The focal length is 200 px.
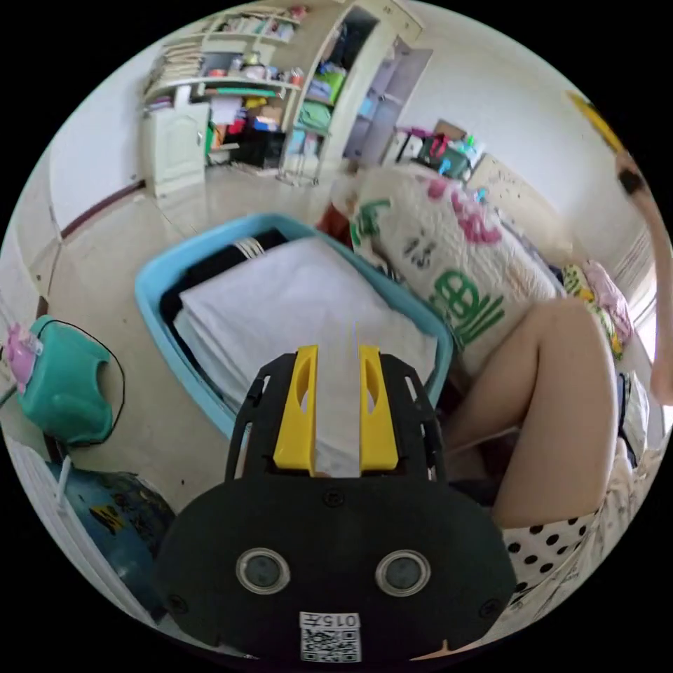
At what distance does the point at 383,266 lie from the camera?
555 mm

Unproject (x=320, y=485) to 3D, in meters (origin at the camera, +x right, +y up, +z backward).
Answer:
(-0.005, -0.042, -0.049)

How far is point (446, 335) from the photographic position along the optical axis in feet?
1.733

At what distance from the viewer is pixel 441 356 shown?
0.512 m

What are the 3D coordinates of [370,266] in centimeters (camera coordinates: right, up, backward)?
(9.7, 23.7, -56.7)

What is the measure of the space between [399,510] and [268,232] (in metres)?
0.726

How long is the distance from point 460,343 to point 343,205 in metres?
0.557

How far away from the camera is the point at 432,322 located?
0.539 meters

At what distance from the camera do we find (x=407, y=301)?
550mm

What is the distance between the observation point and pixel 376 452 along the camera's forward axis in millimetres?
65

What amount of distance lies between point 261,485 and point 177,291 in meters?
0.597

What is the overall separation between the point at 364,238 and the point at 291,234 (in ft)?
0.813

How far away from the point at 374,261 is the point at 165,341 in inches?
22.72

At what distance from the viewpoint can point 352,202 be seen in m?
0.511

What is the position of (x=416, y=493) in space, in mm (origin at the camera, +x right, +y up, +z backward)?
(23, -44, -46)

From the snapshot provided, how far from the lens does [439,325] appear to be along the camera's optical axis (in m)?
0.532

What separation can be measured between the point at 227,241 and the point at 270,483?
26.65 inches

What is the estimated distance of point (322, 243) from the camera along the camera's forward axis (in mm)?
562
